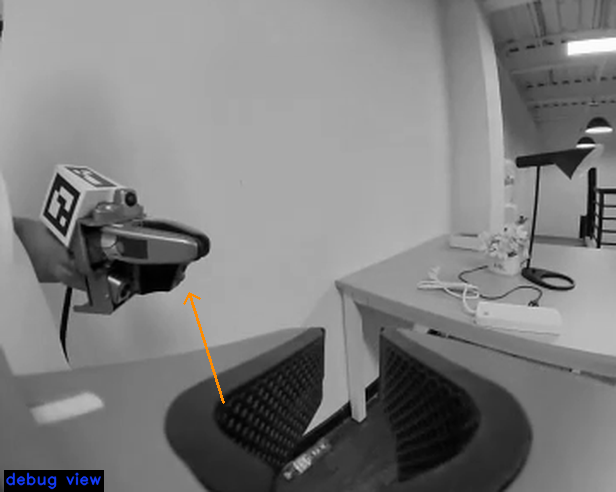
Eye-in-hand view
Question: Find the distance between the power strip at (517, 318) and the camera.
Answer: Somewhere near 52.8 cm.

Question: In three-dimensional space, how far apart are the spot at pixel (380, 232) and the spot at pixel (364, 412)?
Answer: ~88.7 cm

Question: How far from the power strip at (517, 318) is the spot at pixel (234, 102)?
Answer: 96.2 cm or so.

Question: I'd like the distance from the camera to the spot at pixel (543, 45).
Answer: It's roughly 194.1 cm from the lens.

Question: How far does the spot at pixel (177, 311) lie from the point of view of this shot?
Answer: It's about 67.5 cm away.

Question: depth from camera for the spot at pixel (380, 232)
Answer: That's 114.5 cm.

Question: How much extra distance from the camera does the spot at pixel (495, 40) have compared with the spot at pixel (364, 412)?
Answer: 102.6 cm more distance.

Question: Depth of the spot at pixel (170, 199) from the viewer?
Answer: It's roughly 62.2 cm from the lens.

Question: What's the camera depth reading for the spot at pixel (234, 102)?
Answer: The depth is 66.4 cm.

